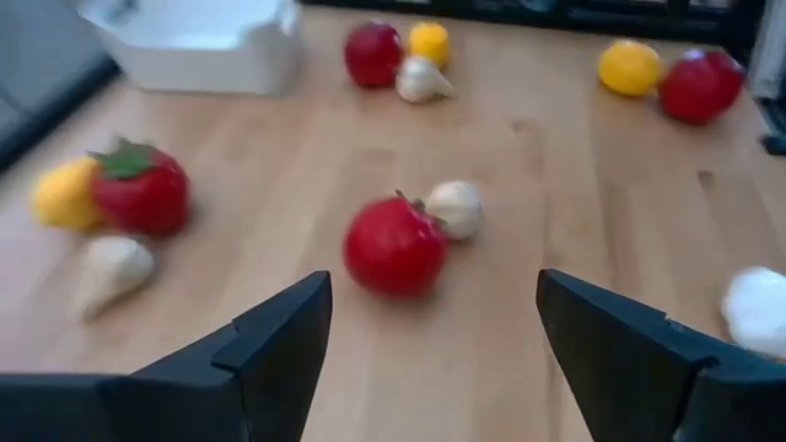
Prompt: Should the end effector go left or right so it's aligned with the red tomato at (x=394, y=240)?
Response: Left!

Prompt: Please estimate how far the red tomato at (x=394, y=240) lies ahead of the gripper tips along its pointing axis. I need it in inches.
Response: That'd be 5.3 in.

Prompt: The yellow lemon at (x=629, y=66) is how far from the camera in inches?
Response: Approximately 16.5 in.

Prompt: lateral/vertical alignment correction for the yellow lemon at (x=629, y=66)
I need it in inches.
Response: Approximately 9.3 in right and 2.8 in up.

Prompt: The garlic bulb at (x=455, y=206): nearer than 12 in to the end effector's fingertips? Reply YES or NO.
Response: YES

